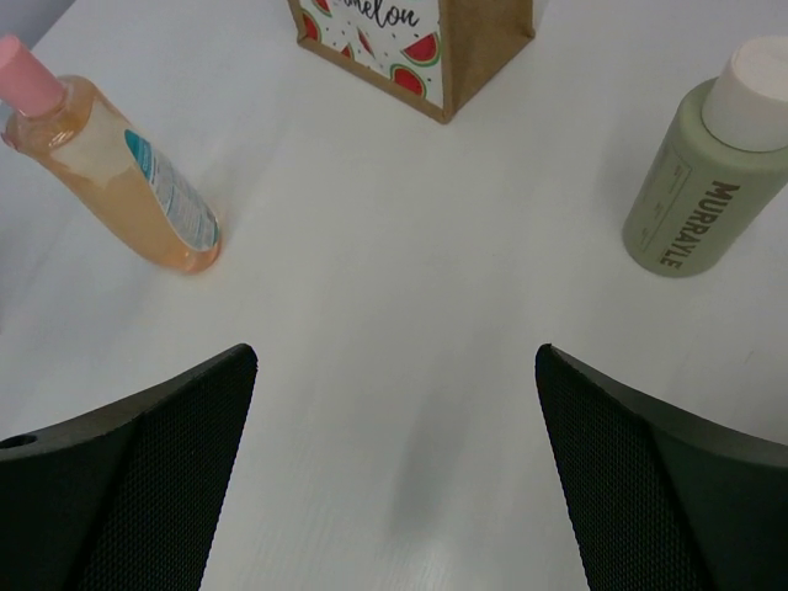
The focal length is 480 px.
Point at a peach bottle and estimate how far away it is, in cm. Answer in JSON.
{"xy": [64, 123], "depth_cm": 28.3}
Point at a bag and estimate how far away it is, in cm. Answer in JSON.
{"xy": [427, 52], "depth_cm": 40.1}
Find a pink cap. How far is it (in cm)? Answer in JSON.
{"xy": [31, 89], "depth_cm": 26.8}
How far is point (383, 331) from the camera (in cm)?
36.6
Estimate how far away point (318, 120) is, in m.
0.47
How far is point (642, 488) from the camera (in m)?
0.09
